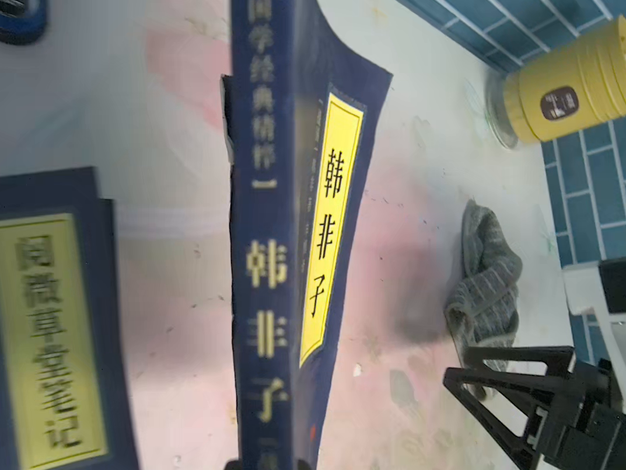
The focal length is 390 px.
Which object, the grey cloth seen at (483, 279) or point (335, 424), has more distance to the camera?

The grey cloth seen at (483, 279)

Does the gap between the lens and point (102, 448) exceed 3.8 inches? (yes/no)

Yes

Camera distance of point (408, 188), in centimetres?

44.7 centimetres

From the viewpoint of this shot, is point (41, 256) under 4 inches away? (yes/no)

No

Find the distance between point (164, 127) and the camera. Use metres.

0.257 metres

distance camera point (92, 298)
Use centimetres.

14.3 centimetres

